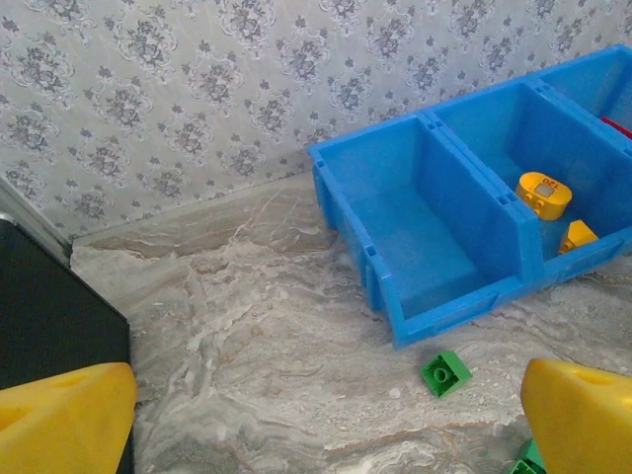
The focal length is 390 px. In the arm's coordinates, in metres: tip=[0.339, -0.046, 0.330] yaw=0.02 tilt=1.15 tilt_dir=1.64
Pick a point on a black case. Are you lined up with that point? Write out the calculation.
Black case: at (49, 316)
Spot straight below the gripper: below the image
Error right in the image ≈ -0.246 m
Error up in the image ≈ 0.119 m
Image right, in the arm's axes = (cos(yaw), sin(yaw)) = (cos(0.02), sin(0.02)) = (1.000, 0.020)
Image up, in the arm's axes = (-sin(yaw), cos(yaw)) = (-0.020, 1.000)
Move = error right × image right + error up × image up = -0.246 × (1.000, 0.020) + 0.119 × (-0.020, 1.000) = (-0.248, 0.114) m
Target = tip + move = (0.339, -0.046) + (-0.248, 0.114) = (0.091, 0.068) m
Distance to move = √((-0.248)² + 0.114²) = 0.273 m
Lined up (within 0.02 m)? 0.273 ≥ 0.02, so no
